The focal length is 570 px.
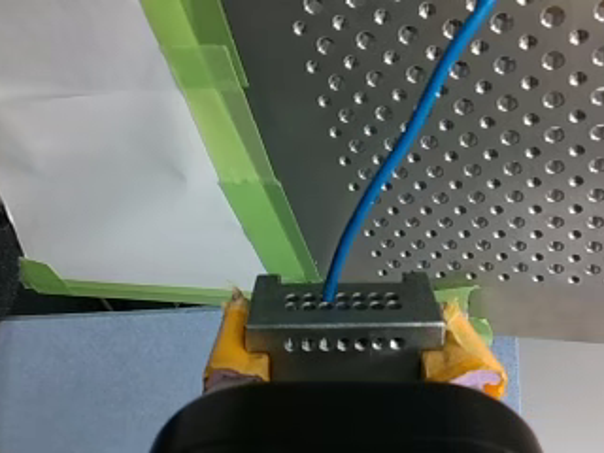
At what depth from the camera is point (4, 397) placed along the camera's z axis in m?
0.65

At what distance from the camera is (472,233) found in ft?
1.10

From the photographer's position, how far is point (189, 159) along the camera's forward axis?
0.36 metres

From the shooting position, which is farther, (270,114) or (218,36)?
(270,114)

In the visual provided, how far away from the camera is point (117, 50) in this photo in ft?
1.05

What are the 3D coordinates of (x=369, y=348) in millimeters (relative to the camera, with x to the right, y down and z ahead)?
(14, 25, 117)

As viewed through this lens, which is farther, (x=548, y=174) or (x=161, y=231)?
(x=161, y=231)

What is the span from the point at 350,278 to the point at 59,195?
0.24m

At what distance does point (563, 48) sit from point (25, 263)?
50.4 centimetres

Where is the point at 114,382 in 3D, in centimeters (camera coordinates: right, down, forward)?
(-19.3, 16.1, 59.5)

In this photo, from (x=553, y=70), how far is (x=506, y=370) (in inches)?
11.90

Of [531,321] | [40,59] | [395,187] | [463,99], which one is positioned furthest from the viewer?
[531,321]

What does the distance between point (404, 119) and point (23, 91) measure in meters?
0.25

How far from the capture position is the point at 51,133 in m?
0.40

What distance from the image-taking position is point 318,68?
0.934 feet

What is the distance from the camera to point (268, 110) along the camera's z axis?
1.031 feet

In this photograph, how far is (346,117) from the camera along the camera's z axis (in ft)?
1.00
